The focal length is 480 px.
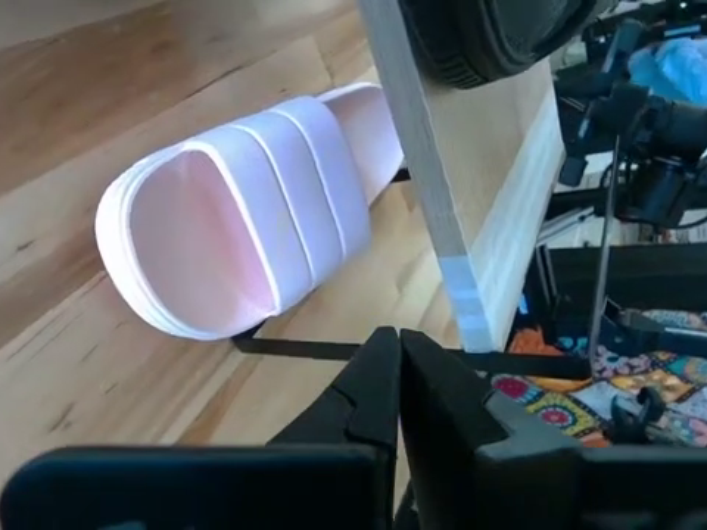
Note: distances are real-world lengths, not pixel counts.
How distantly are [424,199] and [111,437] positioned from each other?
0.167m

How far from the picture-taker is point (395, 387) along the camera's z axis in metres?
0.075

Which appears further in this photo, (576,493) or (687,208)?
(687,208)

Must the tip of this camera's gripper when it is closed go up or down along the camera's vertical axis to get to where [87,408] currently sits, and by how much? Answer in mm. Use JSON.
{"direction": "down", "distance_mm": 39}

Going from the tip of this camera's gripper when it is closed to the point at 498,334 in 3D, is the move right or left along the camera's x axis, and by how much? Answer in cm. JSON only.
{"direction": "right", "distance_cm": 4.3}

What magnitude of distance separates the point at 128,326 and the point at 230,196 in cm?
7.3

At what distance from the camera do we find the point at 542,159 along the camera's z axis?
25.8 centimetres

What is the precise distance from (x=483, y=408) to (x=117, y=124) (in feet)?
0.681

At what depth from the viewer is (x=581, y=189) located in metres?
0.658

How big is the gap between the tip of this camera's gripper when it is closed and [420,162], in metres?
0.064

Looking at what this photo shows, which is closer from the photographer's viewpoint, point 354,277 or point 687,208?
point 354,277

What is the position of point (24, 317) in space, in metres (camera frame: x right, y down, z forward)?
(-0.123, 0.020, 0.179)

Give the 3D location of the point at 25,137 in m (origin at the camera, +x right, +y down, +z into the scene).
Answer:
(-0.125, -0.049, 0.183)

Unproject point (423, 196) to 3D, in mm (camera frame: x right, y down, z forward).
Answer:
(22, -22, 152)

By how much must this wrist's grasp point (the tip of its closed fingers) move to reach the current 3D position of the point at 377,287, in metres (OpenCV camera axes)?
(0.008, -0.002, 0.277)

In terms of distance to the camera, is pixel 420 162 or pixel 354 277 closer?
pixel 420 162

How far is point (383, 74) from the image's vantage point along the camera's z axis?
0.135 metres

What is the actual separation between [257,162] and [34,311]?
4.16 inches

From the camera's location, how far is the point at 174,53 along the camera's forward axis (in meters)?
0.239

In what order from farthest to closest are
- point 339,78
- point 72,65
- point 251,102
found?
1. point 339,78
2. point 251,102
3. point 72,65

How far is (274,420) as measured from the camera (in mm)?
284

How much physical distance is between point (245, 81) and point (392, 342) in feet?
0.753

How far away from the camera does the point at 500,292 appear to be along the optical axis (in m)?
0.185

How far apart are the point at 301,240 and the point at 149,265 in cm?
6.9

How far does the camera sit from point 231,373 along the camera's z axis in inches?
10.21

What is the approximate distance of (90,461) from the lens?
0.035 meters

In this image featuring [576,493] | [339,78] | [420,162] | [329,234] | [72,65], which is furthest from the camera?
[339,78]
